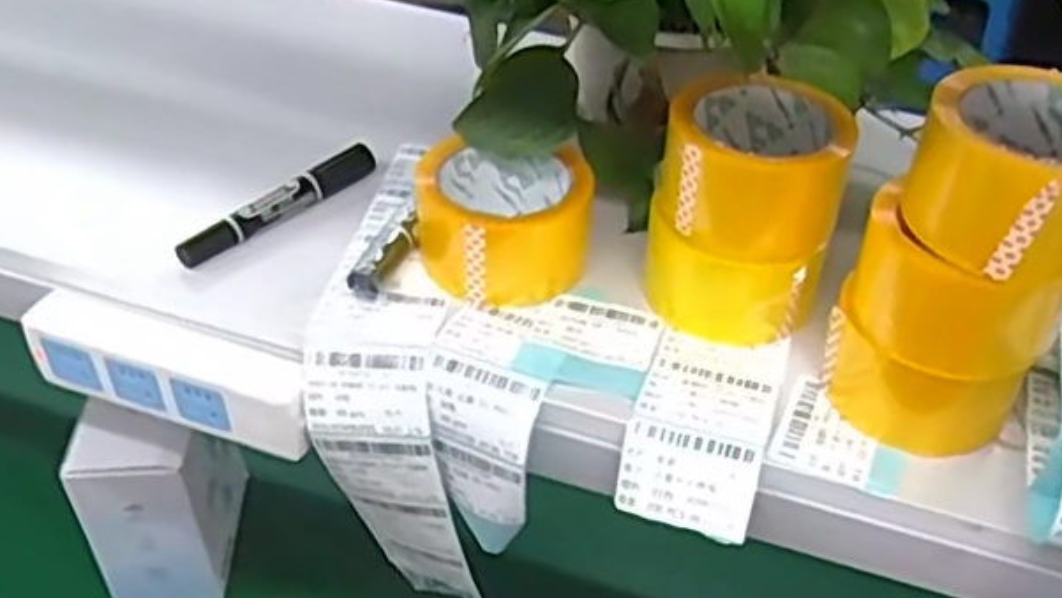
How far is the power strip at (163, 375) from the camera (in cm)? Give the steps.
Edges: (20, 323), (303, 415)
Physical size across the line of sight: about 17.0 cm
Apparent size = sqrt((303 - 20)^2 + (415 - 323)^2) = 298 px
Focal length: about 1030 px
Depth = focal length * physical size / apparent size = 1030 * 17.0 / 298 = 58.8 cm
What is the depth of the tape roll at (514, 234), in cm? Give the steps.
Edges: (417, 214), (592, 214)
Physical size across the line of sight: about 10.3 cm
Apparent size = 592 - 417 = 175 px
Depth = focal length * physical size / apparent size = 1030 * 10.3 / 175 = 60.6 cm
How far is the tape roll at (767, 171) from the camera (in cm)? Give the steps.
Edges: (659, 166), (851, 166)
Physical size across the line of sight: about 10.7 cm
Apparent size = 851 - 659 = 192 px
Depth = focal length * physical size / apparent size = 1030 * 10.7 / 192 = 57.4 cm
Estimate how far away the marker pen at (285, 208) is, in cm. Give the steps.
Edges: (179, 261), (373, 152)
Physical size across the line of sight: about 13.7 cm
Apparent size = sqrt((373 - 179)^2 + (261 - 152)^2) = 223 px
Depth = focal length * physical size / apparent size = 1030 * 13.7 / 223 = 63.3 cm
